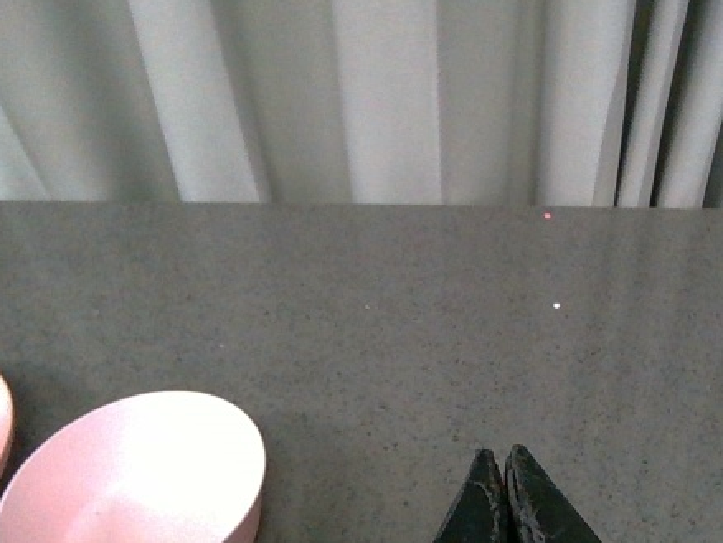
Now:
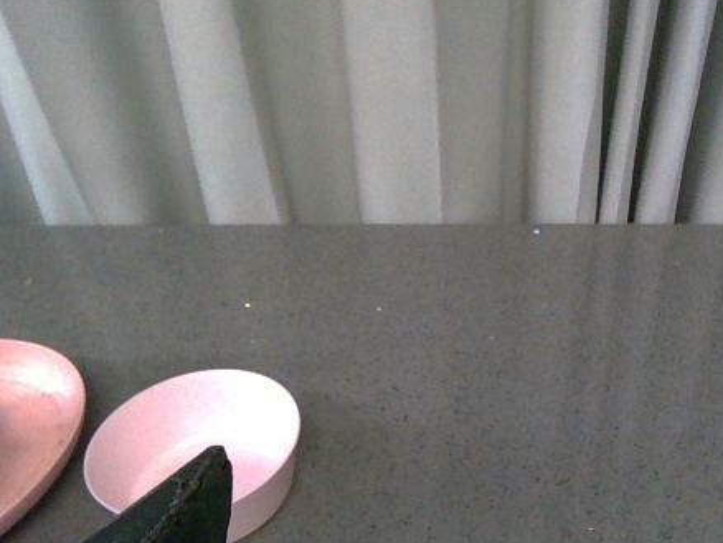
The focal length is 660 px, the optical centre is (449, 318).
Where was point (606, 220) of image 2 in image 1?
[626, 203]
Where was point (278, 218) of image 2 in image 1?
[257, 196]
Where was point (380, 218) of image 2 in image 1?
[372, 197]
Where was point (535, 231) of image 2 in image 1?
[546, 216]
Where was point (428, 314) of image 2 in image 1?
[424, 314]
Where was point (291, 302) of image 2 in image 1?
[268, 297]
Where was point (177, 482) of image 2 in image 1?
on the gripper
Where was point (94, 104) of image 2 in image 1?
[45, 64]
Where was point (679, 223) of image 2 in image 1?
[708, 208]
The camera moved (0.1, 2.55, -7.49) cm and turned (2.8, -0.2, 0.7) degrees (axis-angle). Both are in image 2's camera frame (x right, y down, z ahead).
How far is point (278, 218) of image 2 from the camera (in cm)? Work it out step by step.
In image 1: (257, 196)
Lens distortion: small
With the camera's turn undone = (257, 196) rotated by (-2.8, 0.2, -0.7) degrees = (260, 231)
Parallax in x = 260 - 278 = -18 px
Pixels from centre = 260 - 449 = -189 px
Depth = (focal length * move right - pixels from centre * move ahead) / parallax = (660 * 0.1 - (-189) * (-7.49)) / (-18) = (66 - 1415.61) / (-18) = -1349.61 / (-18) = 75.0 cm
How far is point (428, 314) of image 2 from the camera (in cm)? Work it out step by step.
In image 1: (424, 314)
Lens distortion: small
With the camera's turn undone = (424, 314) rotated by (-2.8, 0.2, -0.7) degrees = (426, 347)
Parallax in y = 347 - 314 = 33 px
Pixels from centre = 347 - 318 = 29 px
Depth = (focal length * move down - pixels from centre * move ahead) / parallax = (660 * 2.55 - 29 * (-7.49)) / 33 = (1683 - (-217.21)) / 33 = 1900.21 / 33 = 57.6 cm
